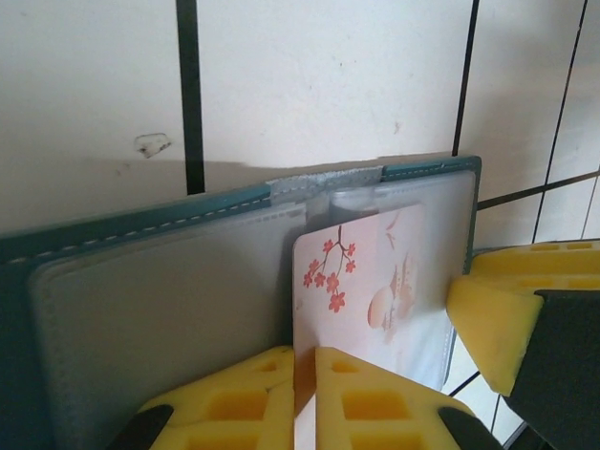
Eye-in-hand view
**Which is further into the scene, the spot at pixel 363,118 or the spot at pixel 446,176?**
The spot at pixel 446,176.

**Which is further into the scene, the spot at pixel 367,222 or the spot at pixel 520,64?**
The spot at pixel 520,64.

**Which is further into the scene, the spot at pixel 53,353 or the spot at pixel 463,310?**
The spot at pixel 463,310.

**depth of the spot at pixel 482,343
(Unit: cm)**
11.7 cm.

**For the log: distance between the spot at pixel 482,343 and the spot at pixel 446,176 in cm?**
5.5 cm.

